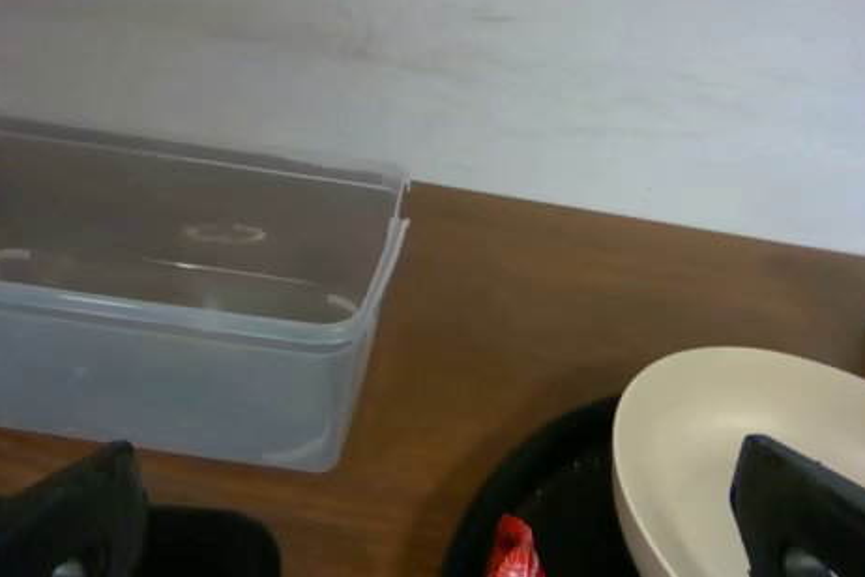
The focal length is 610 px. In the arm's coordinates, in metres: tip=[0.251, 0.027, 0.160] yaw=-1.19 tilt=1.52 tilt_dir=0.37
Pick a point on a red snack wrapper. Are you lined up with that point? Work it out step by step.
Red snack wrapper: pixel (513, 544)
Going straight down, the gripper lands: below the image
Gap right in the image ≈ 0.048 m
Gap up in the image ≈ 0.092 m
Image right, in the arm's axes = (cos(yaw), sin(yaw)) = (cos(-1.19), sin(-1.19)) = (0.372, -0.928)
Image up, in the arm's axes = (-sin(yaw), cos(yaw)) = (0.928, 0.372)
Move = gap right × image right + gap up × image up = 0.048 × (0.372, -0.928) + 0.092 × (0.928, 0.372) = (0.103, -0.010) m
Goal = tip + move = (0.251, 0.027) + (0.103, -0.010) = (0.354, 0.017) m
Distance to move = √(0.103² + (-0.010)²) = 0.103 m
Lined up (within 0.02 m)? 0.103 ≥ 0.02, so no
